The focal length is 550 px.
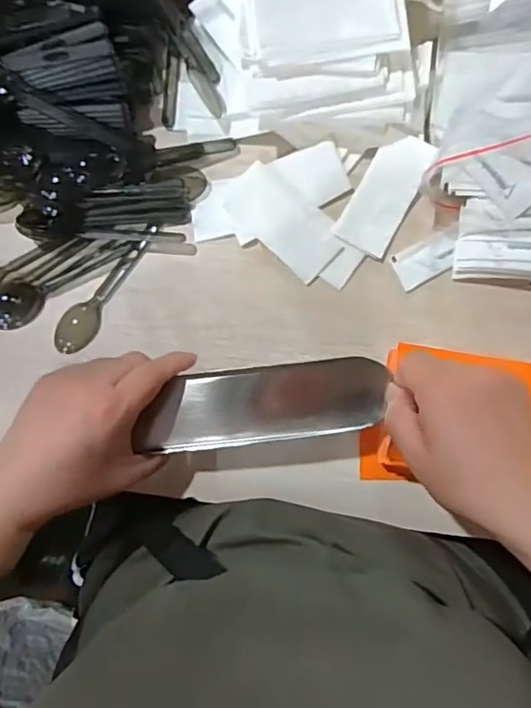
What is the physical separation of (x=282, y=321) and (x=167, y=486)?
15.8 centimetres

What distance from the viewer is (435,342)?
0.430 meters

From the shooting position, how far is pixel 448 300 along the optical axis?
0.432 metres

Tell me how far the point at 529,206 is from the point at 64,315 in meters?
0.364

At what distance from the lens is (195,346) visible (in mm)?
429

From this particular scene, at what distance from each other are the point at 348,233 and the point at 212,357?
144 millimetres

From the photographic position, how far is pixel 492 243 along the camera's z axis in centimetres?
40.7

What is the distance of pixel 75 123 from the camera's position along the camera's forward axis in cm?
41.2

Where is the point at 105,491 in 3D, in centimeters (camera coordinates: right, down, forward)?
(-10.6, 9.1, 36.3)

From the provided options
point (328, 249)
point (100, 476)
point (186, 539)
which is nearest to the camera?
point (100, 476)

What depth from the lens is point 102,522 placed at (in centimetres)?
51.4

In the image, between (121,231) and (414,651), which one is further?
(121,231)

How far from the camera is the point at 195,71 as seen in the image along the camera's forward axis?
1.370 ft

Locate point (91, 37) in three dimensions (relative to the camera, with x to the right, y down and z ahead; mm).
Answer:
(-122, -222, 385)

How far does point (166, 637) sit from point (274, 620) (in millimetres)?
54

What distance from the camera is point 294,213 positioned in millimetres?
431

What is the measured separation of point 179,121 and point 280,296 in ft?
0.531

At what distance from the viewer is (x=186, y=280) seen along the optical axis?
1.428 feet

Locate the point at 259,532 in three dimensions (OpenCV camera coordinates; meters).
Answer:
(-0.004, 0.123, 0.377)

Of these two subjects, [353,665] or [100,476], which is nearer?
[353,665]

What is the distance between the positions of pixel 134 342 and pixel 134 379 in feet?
0.272

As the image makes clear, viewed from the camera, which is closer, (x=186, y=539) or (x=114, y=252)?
(x=186, y=539)

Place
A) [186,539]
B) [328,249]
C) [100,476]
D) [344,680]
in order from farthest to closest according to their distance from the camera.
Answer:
[328,249]
[186,539]
[100,476]
[344,680]
